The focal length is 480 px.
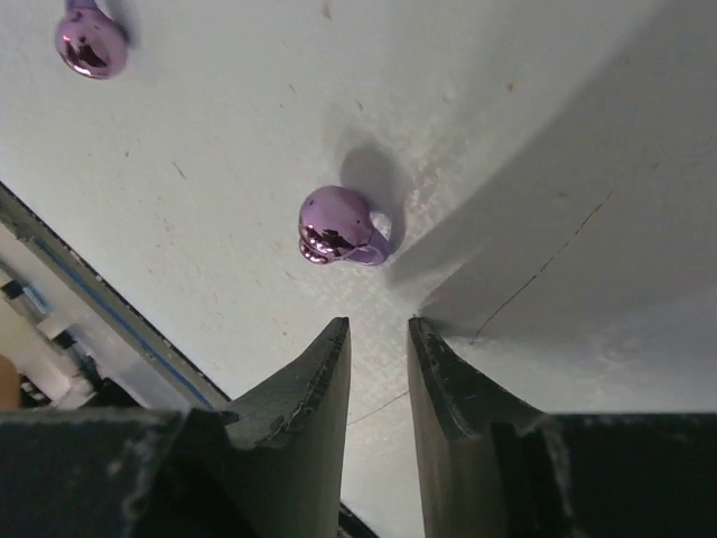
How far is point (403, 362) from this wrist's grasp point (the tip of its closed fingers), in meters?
0.03

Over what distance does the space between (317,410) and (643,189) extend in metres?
0.07

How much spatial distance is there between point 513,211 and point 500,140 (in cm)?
1.6

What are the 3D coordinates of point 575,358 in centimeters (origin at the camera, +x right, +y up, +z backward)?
(5.3, -2.2, -11.4)

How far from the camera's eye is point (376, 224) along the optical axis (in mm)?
130

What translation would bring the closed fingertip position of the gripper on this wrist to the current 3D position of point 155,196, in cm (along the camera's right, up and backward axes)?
(-9.5, 4.9, -6.5)

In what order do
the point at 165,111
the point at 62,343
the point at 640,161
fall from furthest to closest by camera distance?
the point at 62,343 > the point at 165,111 > the point at 640,161

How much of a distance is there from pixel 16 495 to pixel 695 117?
8.7 cm

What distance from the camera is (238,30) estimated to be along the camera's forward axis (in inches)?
4.55

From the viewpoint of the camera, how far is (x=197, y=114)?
151 millimetres

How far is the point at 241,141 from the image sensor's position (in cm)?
14.5

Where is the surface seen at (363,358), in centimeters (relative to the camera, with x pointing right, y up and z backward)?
(0.2, -3.5, -18.8)

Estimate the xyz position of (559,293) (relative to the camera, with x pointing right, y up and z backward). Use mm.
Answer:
(44, -5, -104)

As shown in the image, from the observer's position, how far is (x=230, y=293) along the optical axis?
0.23 m

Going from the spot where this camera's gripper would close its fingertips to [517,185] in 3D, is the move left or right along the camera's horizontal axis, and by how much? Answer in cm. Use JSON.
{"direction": "right", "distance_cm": 2.5}

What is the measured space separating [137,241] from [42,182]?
10.3 centimetres

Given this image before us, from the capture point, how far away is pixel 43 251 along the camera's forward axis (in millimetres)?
453

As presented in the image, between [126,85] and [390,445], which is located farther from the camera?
[390,445]

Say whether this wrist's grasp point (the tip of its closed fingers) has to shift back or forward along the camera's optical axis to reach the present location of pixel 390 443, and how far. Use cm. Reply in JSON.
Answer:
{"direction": "forward", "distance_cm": 7.9}

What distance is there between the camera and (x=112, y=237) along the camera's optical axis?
0.986ft

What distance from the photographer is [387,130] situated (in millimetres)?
106

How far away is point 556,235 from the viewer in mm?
95

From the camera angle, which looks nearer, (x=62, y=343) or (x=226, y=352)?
(x=226, y=352)

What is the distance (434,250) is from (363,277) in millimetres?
34

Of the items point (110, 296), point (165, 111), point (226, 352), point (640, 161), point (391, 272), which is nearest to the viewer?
point (640, 161)

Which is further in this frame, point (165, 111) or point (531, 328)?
point (165, 111)
